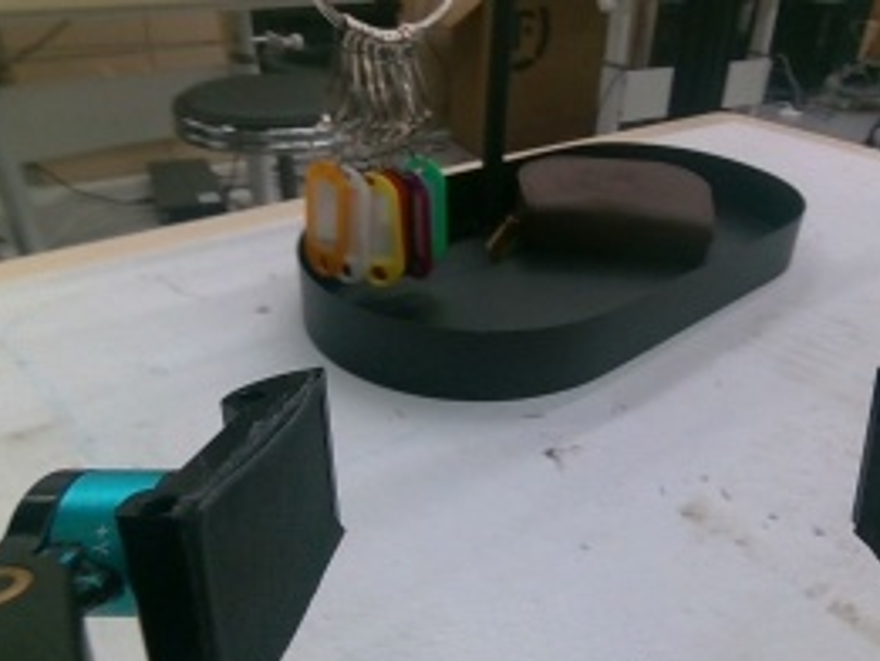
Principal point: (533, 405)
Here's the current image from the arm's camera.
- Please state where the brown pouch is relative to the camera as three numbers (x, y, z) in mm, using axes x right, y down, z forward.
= (37, -103, 380)
